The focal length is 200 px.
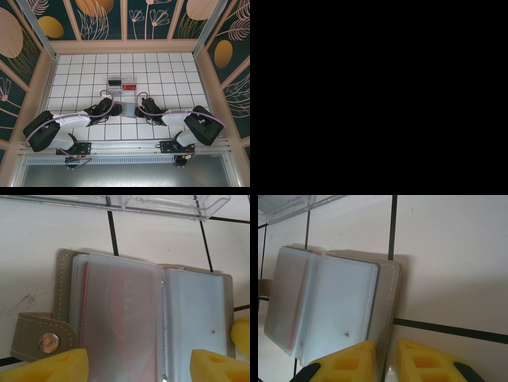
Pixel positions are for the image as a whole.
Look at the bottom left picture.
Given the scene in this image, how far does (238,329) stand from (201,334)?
0.126 feet

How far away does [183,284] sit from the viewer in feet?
0.529

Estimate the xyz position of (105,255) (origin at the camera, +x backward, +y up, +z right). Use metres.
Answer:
(-0.137, 0.022, -0.013)

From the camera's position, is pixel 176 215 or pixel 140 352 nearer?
pixel 140 352

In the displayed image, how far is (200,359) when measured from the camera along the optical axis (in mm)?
79

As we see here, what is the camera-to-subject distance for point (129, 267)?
142mm

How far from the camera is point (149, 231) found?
169mm

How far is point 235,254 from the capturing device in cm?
21.3

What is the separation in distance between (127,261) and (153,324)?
48 mm

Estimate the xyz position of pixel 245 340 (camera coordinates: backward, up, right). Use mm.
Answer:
(-161, -44, 100)

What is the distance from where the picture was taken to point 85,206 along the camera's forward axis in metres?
0.149

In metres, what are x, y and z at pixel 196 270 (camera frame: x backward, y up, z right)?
(-0.180, 0.016, 0.065)

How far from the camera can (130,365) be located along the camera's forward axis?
13.0 cm

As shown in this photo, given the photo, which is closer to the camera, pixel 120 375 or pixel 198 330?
pixel 120 375

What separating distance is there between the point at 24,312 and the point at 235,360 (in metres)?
0.112

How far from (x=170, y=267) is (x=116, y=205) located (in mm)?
67

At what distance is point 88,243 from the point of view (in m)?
0.145

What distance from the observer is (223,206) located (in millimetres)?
220

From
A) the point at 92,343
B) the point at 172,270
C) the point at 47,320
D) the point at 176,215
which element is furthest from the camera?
the point at 176,215

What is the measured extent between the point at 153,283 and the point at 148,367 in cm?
5.9

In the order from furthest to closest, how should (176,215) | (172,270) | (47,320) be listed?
(176,215) > (172,270) > (47,320)

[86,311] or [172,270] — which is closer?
[86,311]

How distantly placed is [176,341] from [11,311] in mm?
111
